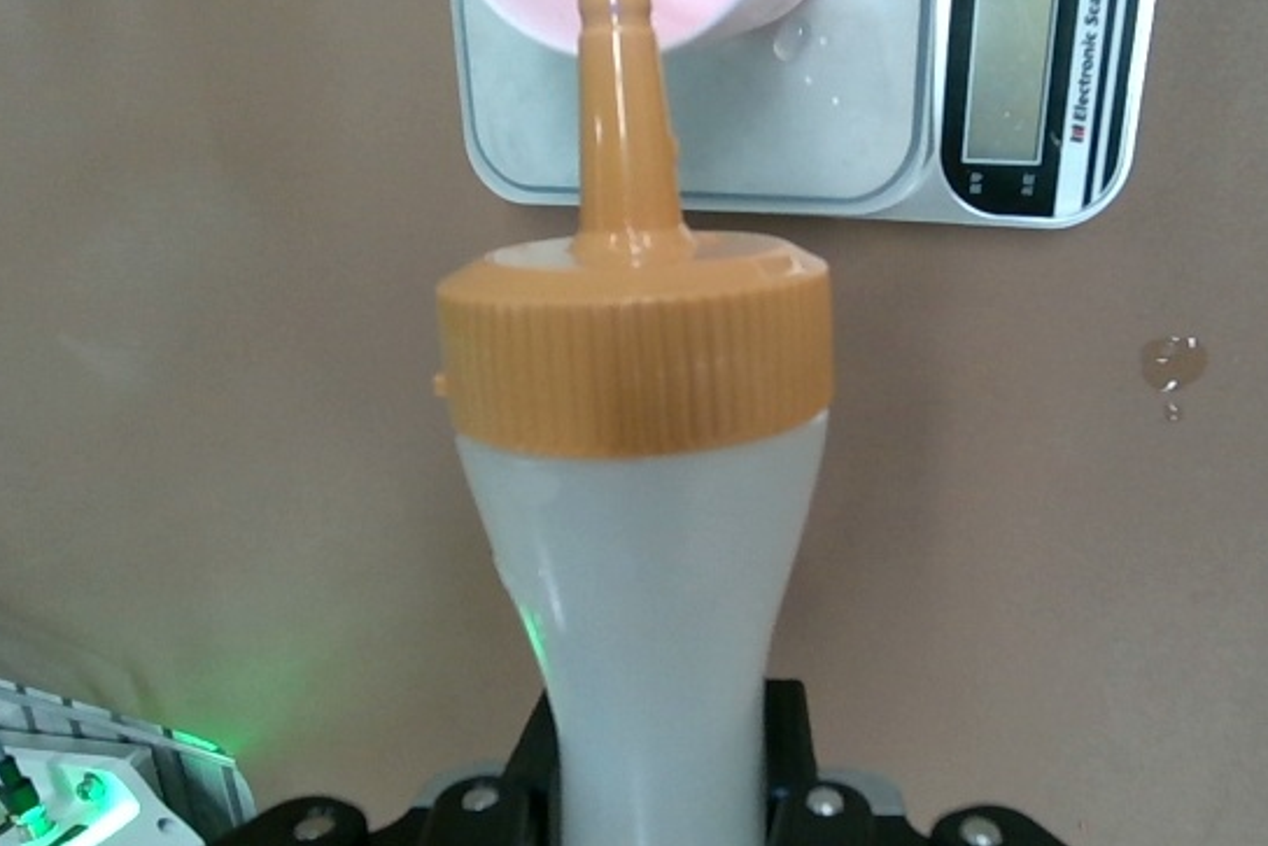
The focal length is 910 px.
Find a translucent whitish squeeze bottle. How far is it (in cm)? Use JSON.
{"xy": [637, 364], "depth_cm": 9.9}
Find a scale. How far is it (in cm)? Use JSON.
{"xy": [954, 82], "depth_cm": 25.0}
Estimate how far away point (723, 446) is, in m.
0.104
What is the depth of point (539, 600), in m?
0.117
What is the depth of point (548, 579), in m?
0.113
